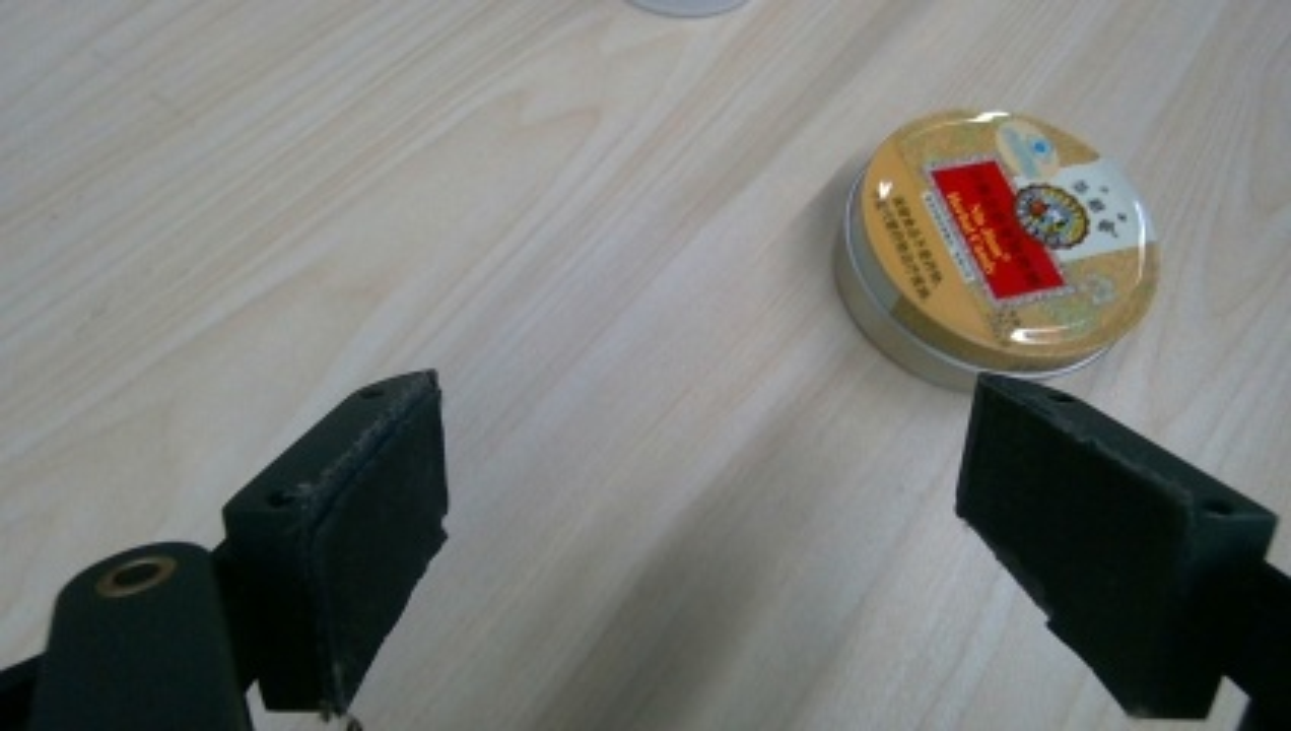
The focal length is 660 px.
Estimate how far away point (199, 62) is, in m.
0.193
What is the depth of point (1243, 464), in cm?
15.9
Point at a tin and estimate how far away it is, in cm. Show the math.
Pixel: (994, 248)
Edges: (837, 264), (1151, 227)
Size in the image = √((1151 - 837)² + (264 - 227)²) = 316 px
Actual size ≈ 7.4 cm
Depth = focal length × actual size / size in the image = 660 × 7.4 / 316 = 15.5 cm
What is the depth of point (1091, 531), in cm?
7.3
